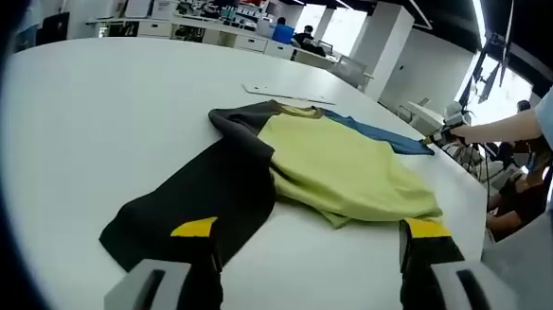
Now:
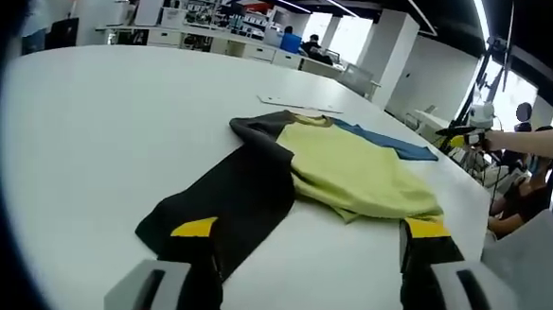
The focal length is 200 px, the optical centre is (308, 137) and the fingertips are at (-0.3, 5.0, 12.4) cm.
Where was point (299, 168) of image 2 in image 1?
[282, 165]
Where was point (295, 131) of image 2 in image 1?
[281, 123]
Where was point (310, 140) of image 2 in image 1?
[296, 133]
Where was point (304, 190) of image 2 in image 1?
[287, 191]
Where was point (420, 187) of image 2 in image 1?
[418, 185]
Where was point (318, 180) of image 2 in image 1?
[304, 179]
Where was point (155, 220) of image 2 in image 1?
[121, 225]
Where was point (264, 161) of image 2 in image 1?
[242, 157]
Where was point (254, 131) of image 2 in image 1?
[234, 124]
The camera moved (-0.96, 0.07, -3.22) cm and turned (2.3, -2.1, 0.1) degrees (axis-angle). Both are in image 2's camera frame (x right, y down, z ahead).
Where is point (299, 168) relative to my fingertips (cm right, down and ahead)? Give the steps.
Same point in image 1: (282, 165)
Lens distortion: small
With the camera's turn undone = (282, 165) rotated by (-2.3, 2.1, -0.1) degrees = (289, 173)
Shift in x = 289 - 299 = -10 px
Pixels from centre = 289 - 308 = -19 px
Depth = (focal length * move right - pixels from centre * move ahead) / shift = (200 * (-0.96) - (-19) * (-3.22)) / (-10) = (-192 - 61.18) / (-10) = -253.18 / (-10) = 25.3 cm
Right of the camera = (x - centre x) * depth / focal length = (299 - 308) * 25.3 / 200 = -1.1 cm
Down from the camera = (y - centre y) * depth / focal length = (168 - 137) * 25.3 / 200 = 3.9 cm
Offset = (right, down, depth) - fingertips = (-1.1, 3.9, 25.3) - (-0.3, 5.0, 12.4) = (-0.8, -1.1, 12.9) cm
If I closed now, would that point be between the fingertips? no
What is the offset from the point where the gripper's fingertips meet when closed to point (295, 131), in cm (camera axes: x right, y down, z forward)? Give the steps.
Same point in image 1: (281, 123)
Lens distortion: small
With the camera's turn undone = (281, 123) rotated by (-2.3, 2.1, -0.1) degrees = (288, 131)
Shift in x = 288 - 295 = -7 px, too small to triangulate
Depth ~ 37.8 cm
Right of the camera = (x - centre x) * depth / focal length = (295 - 308) * 37.8 / 200 = -2.5 cm
Down from the camera = (y - centre y) * depth / focal length = (131 - 137) * 37.8 / 200 = -1.1 cm
Offset = (right, down, depth) - fingertips = (-2.5, -1.1, 37.8) - (-0.3, 5.0, 12.4) = (-2.2, -6.1, 25.4) cm
If I closed now, would that point be between the fingertips? no
